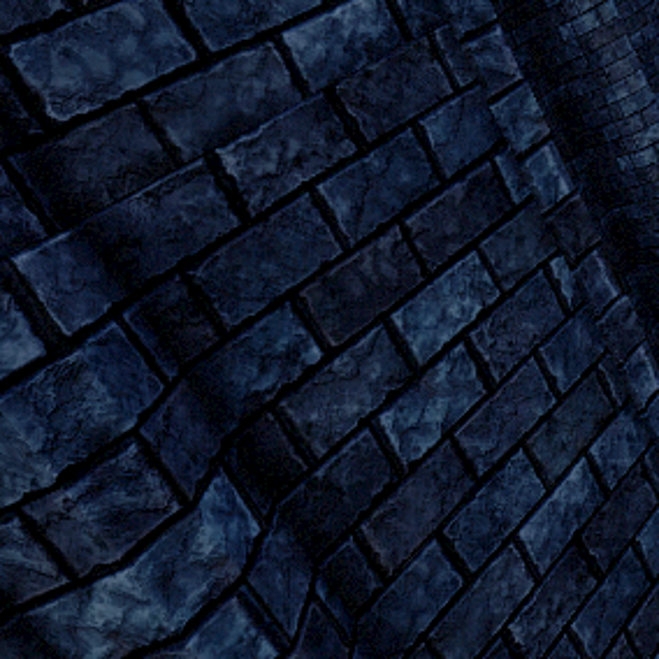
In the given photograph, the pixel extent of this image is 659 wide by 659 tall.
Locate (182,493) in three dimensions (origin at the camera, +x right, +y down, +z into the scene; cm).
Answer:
(-27, 31, 146)

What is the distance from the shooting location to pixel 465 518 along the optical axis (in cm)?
201

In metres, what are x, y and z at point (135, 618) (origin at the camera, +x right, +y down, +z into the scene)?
(-0.35, 0.54, 1.45)

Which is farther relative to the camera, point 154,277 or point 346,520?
point 346,520

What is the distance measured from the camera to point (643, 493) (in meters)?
2.36

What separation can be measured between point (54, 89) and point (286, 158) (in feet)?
1.66

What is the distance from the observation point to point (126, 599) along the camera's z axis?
1437 millimetres

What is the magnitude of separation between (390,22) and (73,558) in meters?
1.48

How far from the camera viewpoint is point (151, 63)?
5.43 ft

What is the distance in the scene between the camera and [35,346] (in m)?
1.36

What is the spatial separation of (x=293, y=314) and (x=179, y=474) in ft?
1.58

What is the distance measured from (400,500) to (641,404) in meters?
0.97

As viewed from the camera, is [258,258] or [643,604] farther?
[643,604]

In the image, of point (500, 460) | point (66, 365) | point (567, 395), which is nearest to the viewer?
point (66, 365)

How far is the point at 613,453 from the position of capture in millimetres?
2296

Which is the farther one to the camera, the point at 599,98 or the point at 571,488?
the point at 599,98

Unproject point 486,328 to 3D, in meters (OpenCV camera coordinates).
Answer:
(0.45, 0.00, 2.06)

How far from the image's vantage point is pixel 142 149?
1642mm

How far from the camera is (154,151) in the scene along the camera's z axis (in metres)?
1.65

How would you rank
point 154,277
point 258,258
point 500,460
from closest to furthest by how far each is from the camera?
point 154,277
point 258,258
point 500,460

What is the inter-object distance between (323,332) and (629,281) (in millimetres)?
7304

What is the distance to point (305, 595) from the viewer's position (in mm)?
1679

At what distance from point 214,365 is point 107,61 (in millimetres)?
679
